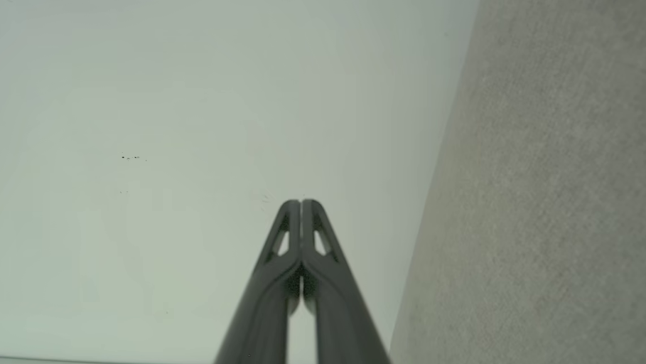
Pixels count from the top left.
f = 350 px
Q: How far into the scene is the surface at [604, 78], counting from the camera in mm? Leave out the unit.
A: 172
Q: How far into the scene is the surface at [205, 278], counting from the camera in mm? Leave out the unit.
A: 797
Q: How far into the scene is the surface at [579, 121], counting from the camera in mm? Leave out the unit.
A: 186
Q: How far into the scene is the surface at [588, 355], counting from the camera in mm? Leave out the unit.
A: 176
Q: How far into the scene is the surface at [122, 52], counting from the camera in mm? Leave out the unit.
A: 522
Q: How far into the scene is the surface at [472, 288], counting from the camera in mm? Leave out the unit.
A: 297
Q: i need the depth for the surface at [575, 66]
(in mm) Leave out the unit.
A: 190
